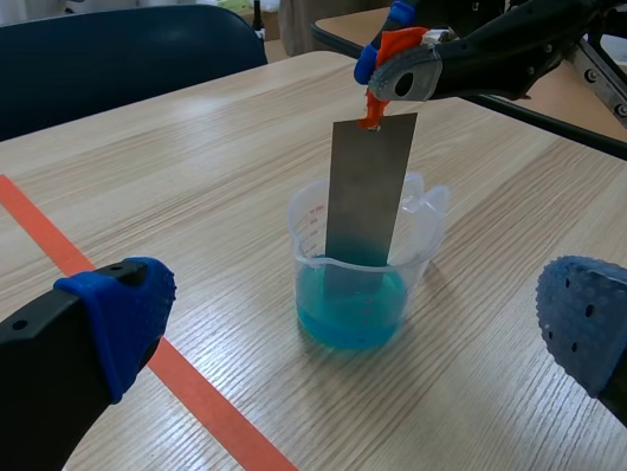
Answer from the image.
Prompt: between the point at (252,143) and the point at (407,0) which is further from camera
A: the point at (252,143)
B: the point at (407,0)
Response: A

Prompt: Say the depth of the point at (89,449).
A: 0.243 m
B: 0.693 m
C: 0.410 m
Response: A

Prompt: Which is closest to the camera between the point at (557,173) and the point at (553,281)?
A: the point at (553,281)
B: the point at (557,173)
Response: A

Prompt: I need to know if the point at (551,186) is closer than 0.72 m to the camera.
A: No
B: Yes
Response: B

